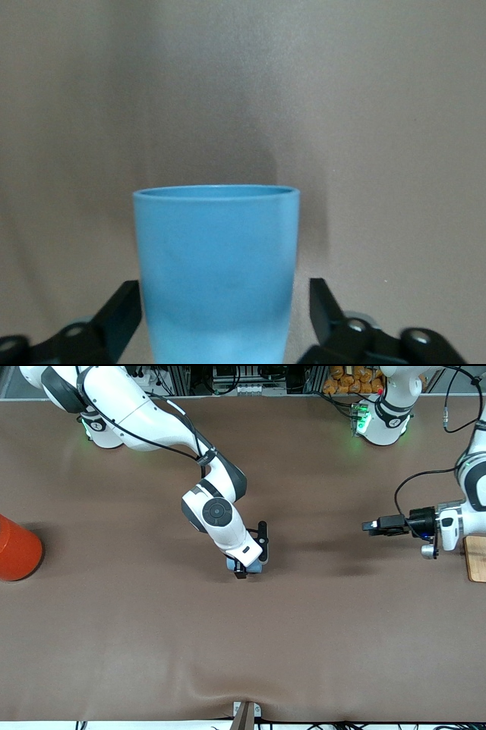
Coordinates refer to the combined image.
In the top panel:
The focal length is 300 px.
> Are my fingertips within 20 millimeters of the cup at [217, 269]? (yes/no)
no
